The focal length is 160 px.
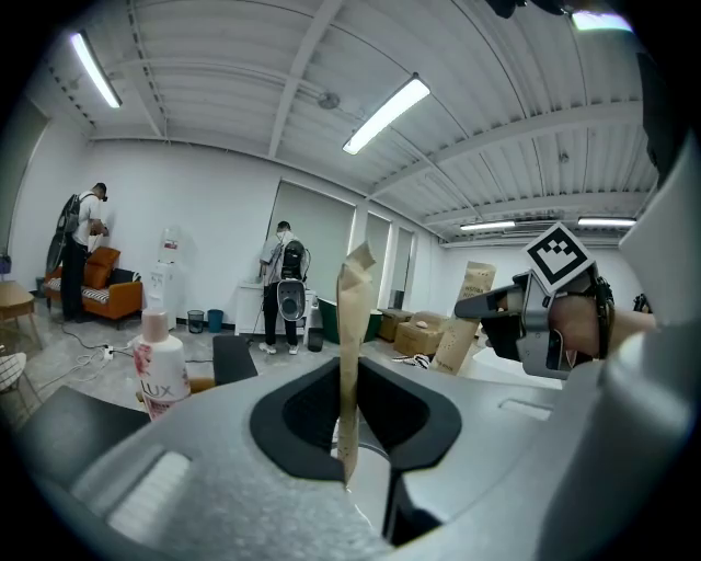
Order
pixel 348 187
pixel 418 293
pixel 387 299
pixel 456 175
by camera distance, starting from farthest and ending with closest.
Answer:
pixel 418 293
pixel 387 299
pixel 348 187
pixel 456 175

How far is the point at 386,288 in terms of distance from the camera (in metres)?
3.86

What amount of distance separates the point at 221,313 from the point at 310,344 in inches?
54.36

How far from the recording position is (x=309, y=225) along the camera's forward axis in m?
2.91

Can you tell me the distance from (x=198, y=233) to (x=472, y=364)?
3611 millimetres

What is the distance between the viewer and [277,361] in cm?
168.7

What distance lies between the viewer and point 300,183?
2678 millimetres

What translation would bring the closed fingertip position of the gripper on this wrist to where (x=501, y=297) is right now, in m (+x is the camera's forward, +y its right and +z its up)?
(0.060, 0.186, 0.029)

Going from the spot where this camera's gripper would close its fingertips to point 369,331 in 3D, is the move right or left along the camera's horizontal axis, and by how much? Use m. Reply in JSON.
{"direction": "right", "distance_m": 0.332}

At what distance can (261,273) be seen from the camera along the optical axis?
242.9cm

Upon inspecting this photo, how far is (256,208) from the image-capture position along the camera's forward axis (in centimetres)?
233.5

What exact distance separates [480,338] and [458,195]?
3.15 meters

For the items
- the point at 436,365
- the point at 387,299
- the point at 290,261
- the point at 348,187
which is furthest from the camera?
the point at 387,299

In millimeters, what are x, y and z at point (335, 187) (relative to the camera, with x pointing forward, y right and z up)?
(3047, -293, 1812)

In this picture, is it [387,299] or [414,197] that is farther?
[387,299]

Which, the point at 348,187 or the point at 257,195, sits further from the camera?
the point at 348,187

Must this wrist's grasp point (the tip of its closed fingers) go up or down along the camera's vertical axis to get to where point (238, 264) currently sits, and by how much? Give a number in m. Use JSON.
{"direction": "up", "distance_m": 0.269}

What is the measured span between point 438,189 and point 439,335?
2.65 metres

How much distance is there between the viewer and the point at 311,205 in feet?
9.52

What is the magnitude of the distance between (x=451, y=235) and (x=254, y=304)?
18.203ft

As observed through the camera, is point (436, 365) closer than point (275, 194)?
Yes

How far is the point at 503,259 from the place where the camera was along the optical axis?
347.4cm

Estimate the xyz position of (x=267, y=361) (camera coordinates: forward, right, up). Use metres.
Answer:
(1.634, -0.926, -0.926)

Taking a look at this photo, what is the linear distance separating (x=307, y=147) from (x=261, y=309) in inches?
98.46

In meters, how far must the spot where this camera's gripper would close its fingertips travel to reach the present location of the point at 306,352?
2.24

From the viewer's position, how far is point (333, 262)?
10.494ft

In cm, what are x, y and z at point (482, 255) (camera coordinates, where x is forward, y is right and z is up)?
(397.0, 376.6, 65.4)
